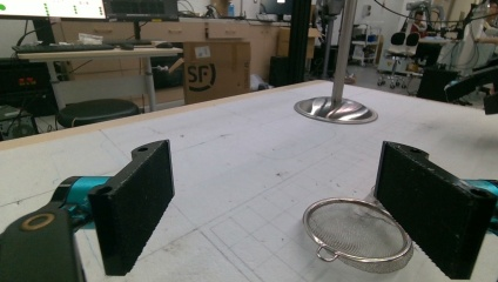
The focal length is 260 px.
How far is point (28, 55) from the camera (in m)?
1.169
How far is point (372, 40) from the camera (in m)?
4.489
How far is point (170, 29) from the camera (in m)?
2.416
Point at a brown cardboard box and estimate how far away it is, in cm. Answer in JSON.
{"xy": [219, 68], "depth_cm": 191.9}
